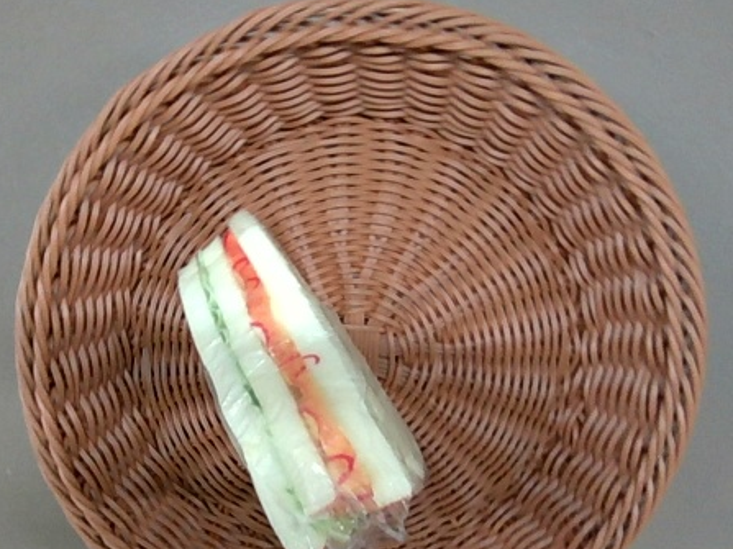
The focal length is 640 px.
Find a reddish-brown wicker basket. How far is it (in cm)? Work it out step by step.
Location: (540, 210)
Edge pixels: (71, 518), (650, 152)
Size in pixels = √((650 - 71)² + (518 - 152)²) = 685 px
True size ≈ 28.9 cm
Depth = focal length · true size / size in pixels = 640 · 28.9 / 685 = 27.0 cm
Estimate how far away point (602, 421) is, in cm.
29.6
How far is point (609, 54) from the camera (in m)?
0.295
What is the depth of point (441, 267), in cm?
29.9
